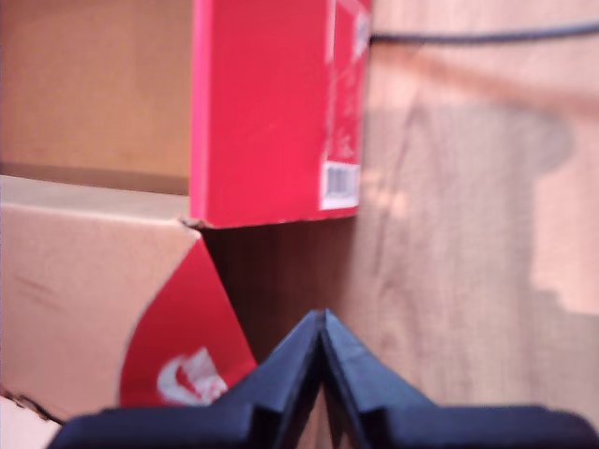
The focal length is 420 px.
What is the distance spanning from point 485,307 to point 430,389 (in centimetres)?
4.6

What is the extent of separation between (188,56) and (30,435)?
0.940ft

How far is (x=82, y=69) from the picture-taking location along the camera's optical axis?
0.32 meters

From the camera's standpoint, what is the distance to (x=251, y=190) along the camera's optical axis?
0.422 feet

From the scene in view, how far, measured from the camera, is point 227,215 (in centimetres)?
12.0

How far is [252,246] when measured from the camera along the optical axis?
0.25 metres

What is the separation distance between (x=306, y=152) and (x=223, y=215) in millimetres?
53

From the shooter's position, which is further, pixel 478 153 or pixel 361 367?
pixel 478 153

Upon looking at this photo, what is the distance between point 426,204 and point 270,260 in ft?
0.30

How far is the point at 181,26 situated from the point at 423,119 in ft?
0.54

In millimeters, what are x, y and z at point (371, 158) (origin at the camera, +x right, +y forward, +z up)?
(36, 209, 33)

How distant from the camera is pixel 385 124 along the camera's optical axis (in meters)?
0.21

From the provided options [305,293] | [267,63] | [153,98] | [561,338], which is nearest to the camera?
[267,63]

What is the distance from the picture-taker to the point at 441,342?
7.58 inches

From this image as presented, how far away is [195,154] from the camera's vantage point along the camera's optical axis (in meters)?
0.11

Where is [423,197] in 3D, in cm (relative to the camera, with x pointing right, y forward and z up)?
(5.8, 19.7, 1.3)

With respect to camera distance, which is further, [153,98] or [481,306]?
[153,98]

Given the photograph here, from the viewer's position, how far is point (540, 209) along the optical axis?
173 millimetres

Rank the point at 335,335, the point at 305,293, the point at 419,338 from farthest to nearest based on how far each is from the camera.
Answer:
1. the point at 305,293
2. the point at 419,338
3. the point at 335,335

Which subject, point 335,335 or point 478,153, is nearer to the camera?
point 335,335

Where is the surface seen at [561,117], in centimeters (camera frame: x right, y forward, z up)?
(10.5, 16.9, 4.3)

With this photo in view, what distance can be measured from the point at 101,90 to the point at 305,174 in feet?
0.72

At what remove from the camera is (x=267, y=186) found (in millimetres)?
136
